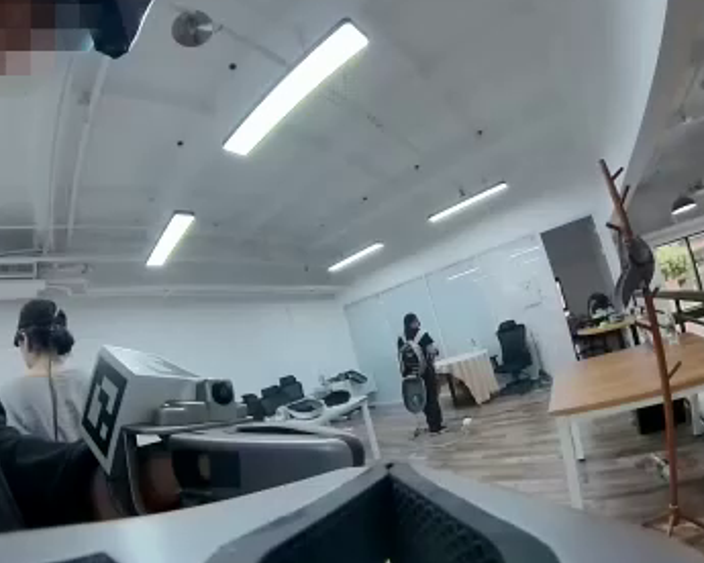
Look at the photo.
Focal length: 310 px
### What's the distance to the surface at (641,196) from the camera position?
~449.6 centimeters

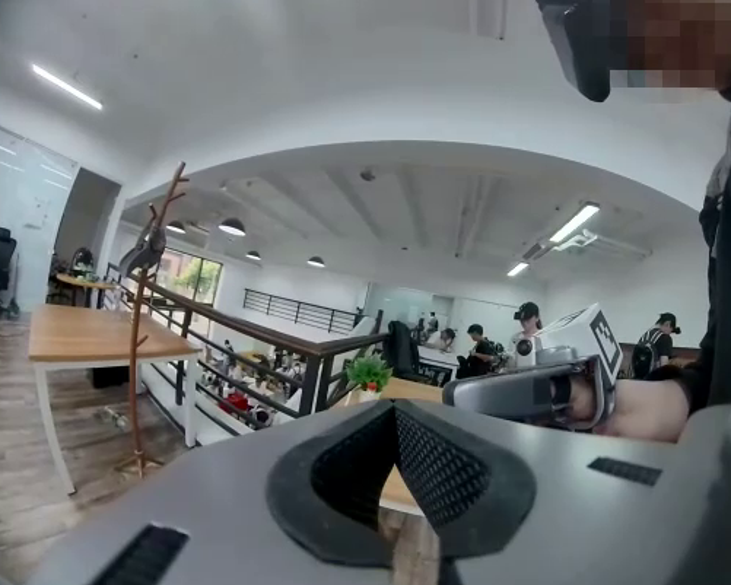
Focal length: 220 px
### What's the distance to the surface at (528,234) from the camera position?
~364.1 centimeters

